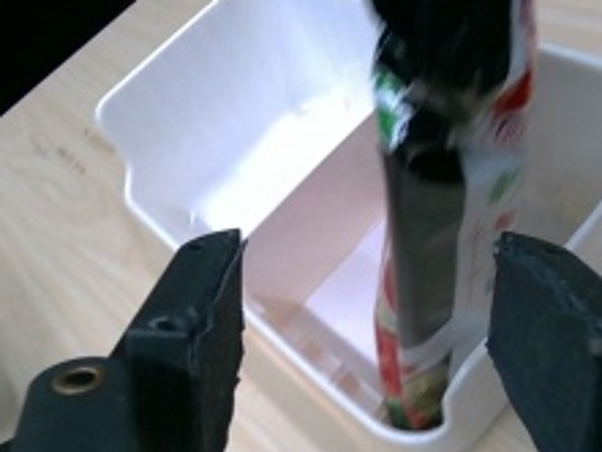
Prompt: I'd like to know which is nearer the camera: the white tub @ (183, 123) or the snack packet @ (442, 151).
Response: The snack packet, I think.

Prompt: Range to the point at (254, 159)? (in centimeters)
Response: About 37.1 cm.

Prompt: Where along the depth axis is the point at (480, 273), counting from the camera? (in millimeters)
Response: Around 131 mm.

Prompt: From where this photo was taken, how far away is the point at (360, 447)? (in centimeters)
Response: It's 24.9 cm away.

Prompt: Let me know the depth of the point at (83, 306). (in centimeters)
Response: Looks like 36.0 cm.

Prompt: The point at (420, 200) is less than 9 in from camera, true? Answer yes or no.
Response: yes

